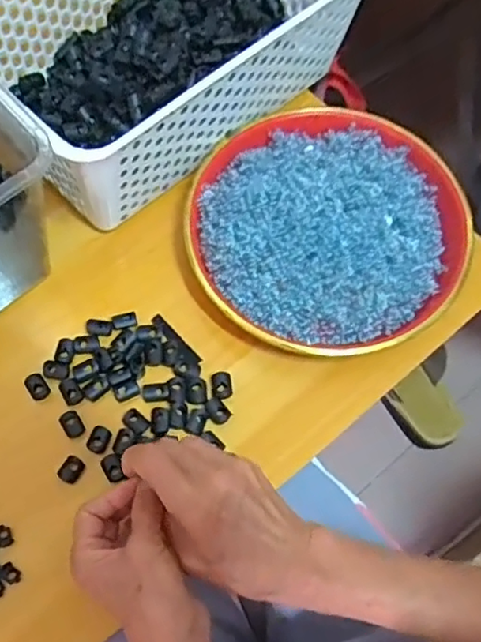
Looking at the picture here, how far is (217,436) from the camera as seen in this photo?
44.8 centimetres

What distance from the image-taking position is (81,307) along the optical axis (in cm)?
51.2

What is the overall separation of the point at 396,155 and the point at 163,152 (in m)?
0.198

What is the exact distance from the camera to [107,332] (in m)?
0.473

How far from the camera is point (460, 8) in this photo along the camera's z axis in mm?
950

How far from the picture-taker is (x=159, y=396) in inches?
17.88

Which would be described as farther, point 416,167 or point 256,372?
point 416,167

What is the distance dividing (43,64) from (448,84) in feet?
2.254

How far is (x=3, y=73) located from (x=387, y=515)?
2.620 feet

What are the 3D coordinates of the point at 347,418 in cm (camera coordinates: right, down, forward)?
(8.0, 7.8, 46.7)

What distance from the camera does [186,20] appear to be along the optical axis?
57.9cm

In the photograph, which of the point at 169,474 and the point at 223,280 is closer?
the point at 169,474

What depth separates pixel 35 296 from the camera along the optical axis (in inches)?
20.24

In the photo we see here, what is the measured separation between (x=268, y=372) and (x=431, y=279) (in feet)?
0.485

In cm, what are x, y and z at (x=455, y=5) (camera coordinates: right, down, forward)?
(28.2, -41.7, 95.4)

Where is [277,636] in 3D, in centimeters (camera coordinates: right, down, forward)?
(3.4, 27.8, 49.4)

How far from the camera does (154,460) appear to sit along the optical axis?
333 mm

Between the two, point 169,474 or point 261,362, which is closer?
point 169,474

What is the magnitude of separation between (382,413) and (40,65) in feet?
2.346

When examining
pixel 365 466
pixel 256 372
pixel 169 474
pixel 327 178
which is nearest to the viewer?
pixel 169 474

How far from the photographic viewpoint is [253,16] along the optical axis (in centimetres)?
60.8

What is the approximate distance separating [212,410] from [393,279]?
176 millimetres

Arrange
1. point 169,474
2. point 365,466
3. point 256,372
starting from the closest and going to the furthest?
point 169,474
point 256,372
point 365,466
